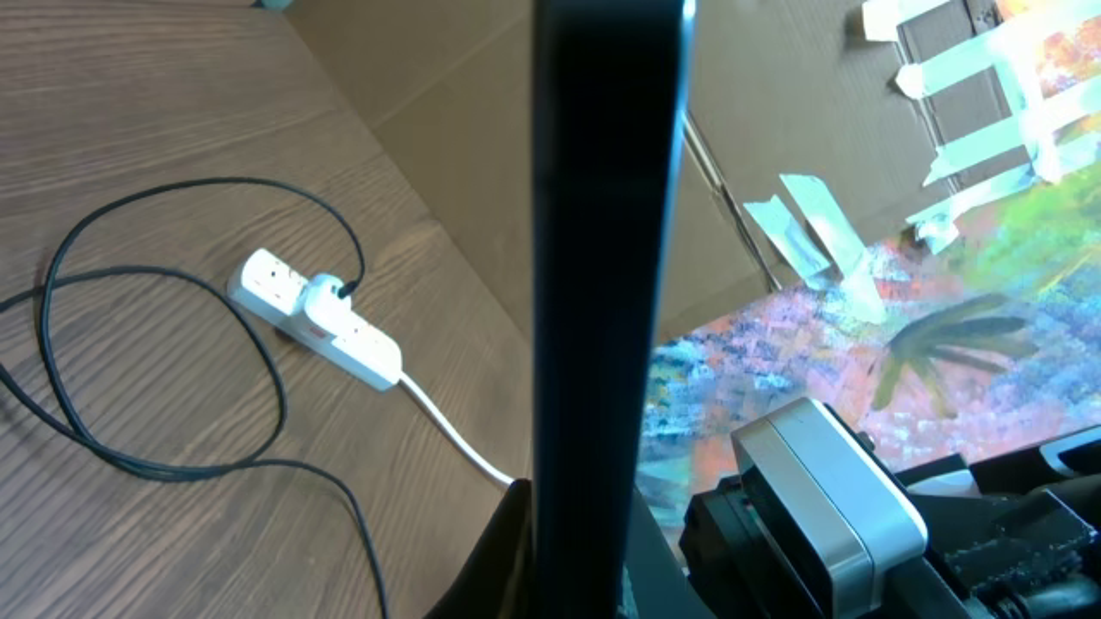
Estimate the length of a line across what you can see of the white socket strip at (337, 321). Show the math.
True size ~ 20.1 cm
Edges: (243, 263), (402, 362)
Size in pixels = sqrt((402 - 243)**2 + (362 - 263)**2) = 187 px
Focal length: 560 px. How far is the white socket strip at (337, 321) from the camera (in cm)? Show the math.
Distance = focal length * true size / size in pixels = 560 * 20.1 / 187 = 60.2 cm
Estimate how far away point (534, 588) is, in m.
0.06
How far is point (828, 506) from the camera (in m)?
0.13
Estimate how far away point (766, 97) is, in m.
0.85
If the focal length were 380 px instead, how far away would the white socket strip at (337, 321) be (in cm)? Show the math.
Distance = focal length * true size / size in pixels = 380 * 20.1 / 187 = 40.8 cm
